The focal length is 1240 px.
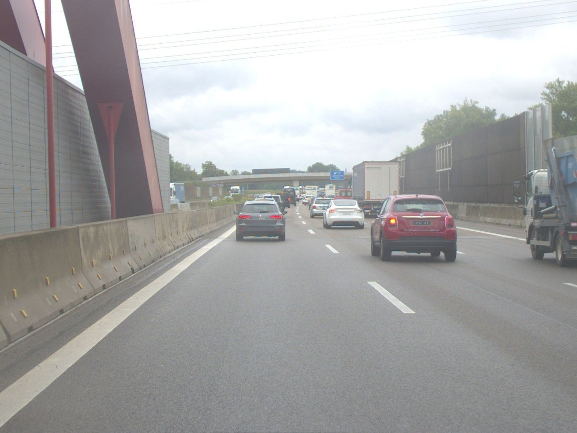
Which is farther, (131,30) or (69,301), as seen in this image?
(131,30)

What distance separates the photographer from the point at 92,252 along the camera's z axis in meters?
17.9

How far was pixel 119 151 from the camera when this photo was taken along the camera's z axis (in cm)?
3652

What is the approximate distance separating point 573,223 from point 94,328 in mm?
15266

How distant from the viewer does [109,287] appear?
18.4 meters

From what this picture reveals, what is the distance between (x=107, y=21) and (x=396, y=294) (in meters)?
14.5

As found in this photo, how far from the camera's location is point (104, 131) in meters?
38.8

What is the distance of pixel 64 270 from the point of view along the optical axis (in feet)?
50.3

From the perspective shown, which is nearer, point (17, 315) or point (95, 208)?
point (17, 315)

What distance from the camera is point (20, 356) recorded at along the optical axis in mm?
11573

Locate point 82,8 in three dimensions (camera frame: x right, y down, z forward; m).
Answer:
(-5.05, -5.07, 30.19)

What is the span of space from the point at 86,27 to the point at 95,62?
1.54m

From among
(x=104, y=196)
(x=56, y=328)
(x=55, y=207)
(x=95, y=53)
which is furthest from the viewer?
(x=104, y=196)

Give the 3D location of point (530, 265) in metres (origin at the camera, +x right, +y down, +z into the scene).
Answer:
(5.36, 1.08, 27.44)

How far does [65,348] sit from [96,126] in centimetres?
2512

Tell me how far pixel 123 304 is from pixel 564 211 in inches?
530

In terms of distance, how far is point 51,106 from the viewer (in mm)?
29614

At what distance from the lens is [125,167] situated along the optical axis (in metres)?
34.2

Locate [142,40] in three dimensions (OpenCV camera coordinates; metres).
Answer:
(-3.99, -4.79, 33.80)

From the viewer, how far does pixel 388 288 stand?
2029 centimetres

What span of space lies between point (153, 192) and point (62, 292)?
77.8 feet

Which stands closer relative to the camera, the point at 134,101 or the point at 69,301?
the point at 69,301

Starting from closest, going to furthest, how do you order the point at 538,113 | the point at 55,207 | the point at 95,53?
the point at 55,207
the point at 95,53
the point at 538,113
